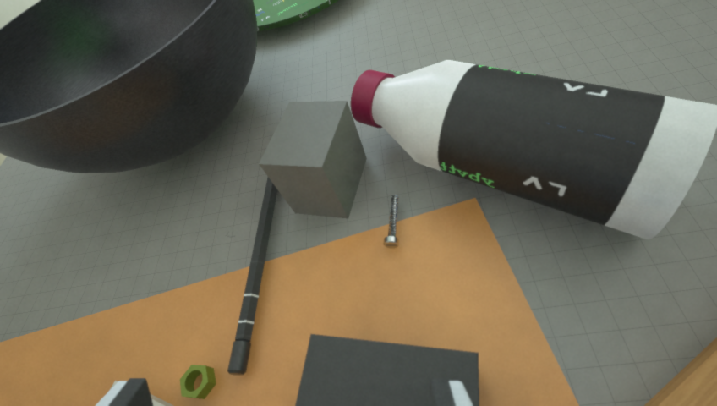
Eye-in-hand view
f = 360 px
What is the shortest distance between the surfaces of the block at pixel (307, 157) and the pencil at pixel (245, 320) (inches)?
Around 0.4 inches.
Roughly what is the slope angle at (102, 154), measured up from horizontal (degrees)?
Around 74 degrees.
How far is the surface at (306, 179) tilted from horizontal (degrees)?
Around 90 degrees.
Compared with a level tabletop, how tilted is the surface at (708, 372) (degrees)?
Around 0 degrees.
